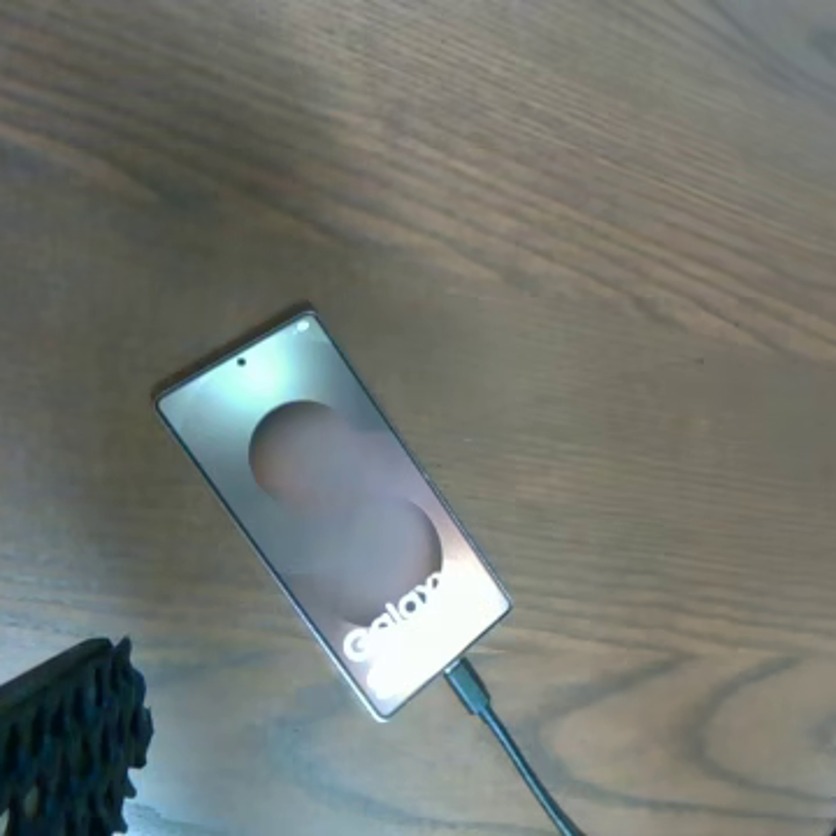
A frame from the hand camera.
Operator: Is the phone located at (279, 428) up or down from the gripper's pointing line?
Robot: down
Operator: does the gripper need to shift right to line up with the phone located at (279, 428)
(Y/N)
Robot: N
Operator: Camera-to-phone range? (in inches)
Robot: ~12.6 inches
